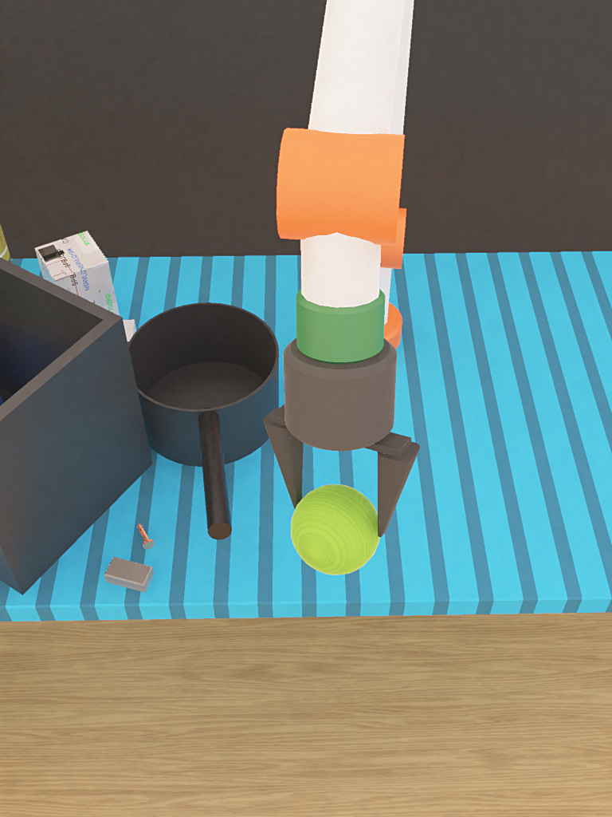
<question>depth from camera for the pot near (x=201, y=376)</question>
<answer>About 1102 mm.</answer>
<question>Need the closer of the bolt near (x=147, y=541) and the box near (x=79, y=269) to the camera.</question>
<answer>It's the bolt.</answer>
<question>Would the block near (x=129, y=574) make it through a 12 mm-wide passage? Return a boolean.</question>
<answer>false</answer>
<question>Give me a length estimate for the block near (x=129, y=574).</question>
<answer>Estimated 45 mm.</answer>
